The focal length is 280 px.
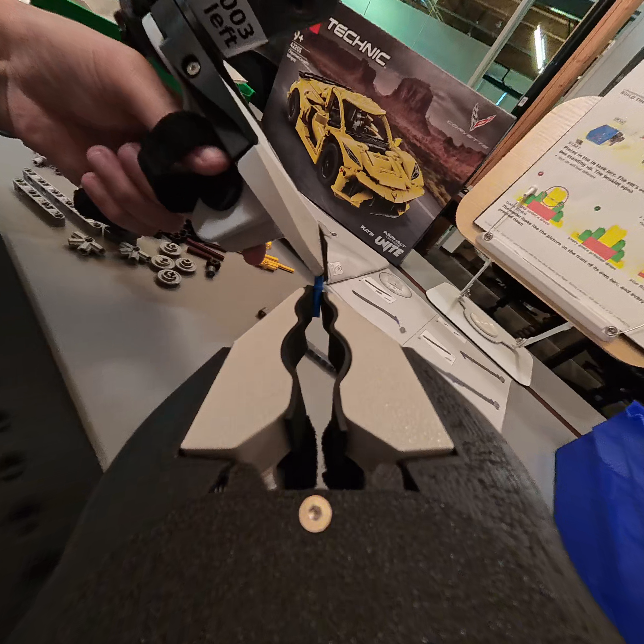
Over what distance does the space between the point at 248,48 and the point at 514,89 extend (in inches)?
185.43

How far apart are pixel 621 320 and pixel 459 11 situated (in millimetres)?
4795

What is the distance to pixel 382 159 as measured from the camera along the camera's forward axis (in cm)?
47.2

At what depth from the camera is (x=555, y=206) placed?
0.392m

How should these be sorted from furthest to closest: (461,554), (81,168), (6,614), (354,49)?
(354,49)
(81,168)
(6,614)
(461,554)

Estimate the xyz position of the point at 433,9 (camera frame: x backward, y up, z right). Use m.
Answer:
(-3.386, 3.770, 1.349)

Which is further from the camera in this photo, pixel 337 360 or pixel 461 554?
pixel 337 360

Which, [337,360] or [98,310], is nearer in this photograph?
[337,360]

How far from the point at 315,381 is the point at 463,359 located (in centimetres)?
26.1

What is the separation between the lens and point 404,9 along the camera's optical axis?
3474 mm

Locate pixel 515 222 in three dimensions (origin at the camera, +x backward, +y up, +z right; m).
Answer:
(-0.408, 0.145, 0.284)

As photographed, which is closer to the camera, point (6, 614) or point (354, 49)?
point (6, 614)

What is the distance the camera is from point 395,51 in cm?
41.5

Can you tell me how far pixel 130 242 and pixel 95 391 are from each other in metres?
0.146

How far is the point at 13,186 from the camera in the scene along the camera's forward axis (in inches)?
9.00

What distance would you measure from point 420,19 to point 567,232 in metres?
4.750

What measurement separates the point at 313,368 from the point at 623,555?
0.255 meters

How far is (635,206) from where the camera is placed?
358 mm

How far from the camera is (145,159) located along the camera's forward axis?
5.21 inches

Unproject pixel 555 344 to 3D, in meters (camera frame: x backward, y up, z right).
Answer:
(-2.757, -0.238, 2.322)

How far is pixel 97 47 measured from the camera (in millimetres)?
132

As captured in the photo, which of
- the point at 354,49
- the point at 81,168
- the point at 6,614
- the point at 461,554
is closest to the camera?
the point at 461,554

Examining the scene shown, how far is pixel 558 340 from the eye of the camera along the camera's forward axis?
8.986 feet
